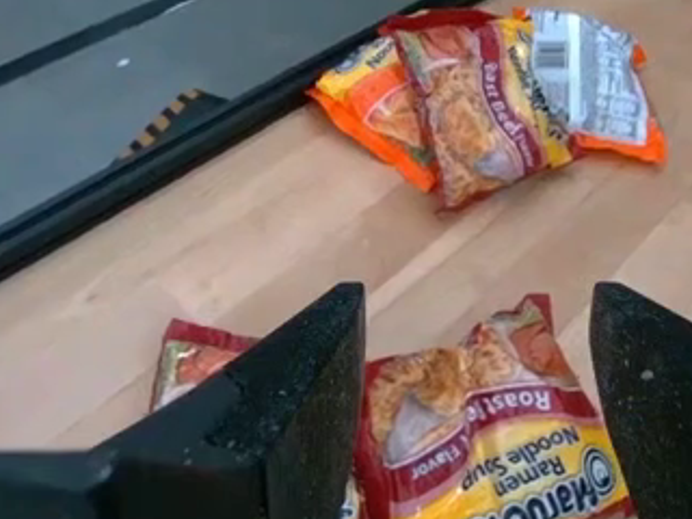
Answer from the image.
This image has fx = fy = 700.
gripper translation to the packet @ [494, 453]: 2.6 centimetres to the right, 15.9 centimetres down and 15.2 centimetres forward
